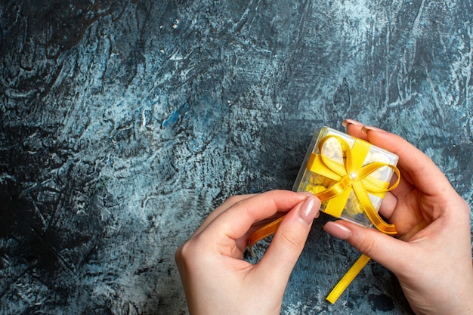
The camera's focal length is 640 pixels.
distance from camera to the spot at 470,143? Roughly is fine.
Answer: ~44 cm
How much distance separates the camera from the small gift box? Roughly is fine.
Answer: ~37 cm
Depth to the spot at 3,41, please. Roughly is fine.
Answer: ~44 cm
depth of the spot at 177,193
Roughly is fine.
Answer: ~44 cm
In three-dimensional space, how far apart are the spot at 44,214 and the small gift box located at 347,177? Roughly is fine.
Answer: ~21 cm
